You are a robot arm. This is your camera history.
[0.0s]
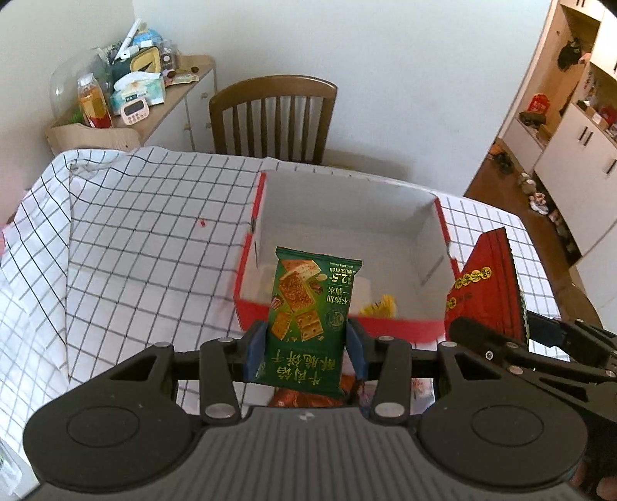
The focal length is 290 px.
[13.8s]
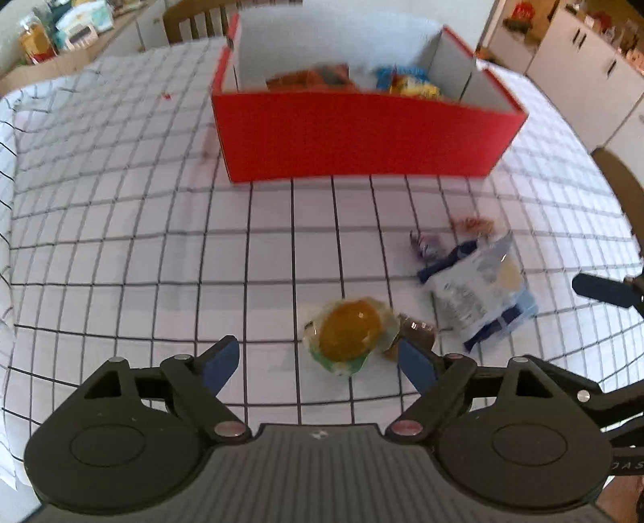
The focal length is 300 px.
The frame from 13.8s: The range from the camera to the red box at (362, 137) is 0.229 meters.
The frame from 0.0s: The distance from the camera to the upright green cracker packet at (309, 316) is 0.145 meters.
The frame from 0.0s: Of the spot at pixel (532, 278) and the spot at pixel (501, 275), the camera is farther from the spot at pixel (532, 278).
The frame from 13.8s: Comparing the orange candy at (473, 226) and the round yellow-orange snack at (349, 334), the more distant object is the orange candy.
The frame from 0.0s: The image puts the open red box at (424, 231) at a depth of 0.460 meters.
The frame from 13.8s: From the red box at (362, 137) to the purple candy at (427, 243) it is 0.105 meters.
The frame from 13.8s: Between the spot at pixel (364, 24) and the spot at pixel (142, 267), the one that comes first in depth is the spot at pixel (142, 267).
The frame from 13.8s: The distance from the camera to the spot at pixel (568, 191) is 0.323 meters.
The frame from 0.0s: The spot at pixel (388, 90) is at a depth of 0.993 meters.
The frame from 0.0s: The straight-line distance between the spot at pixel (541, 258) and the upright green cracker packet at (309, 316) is 2.261 meters.
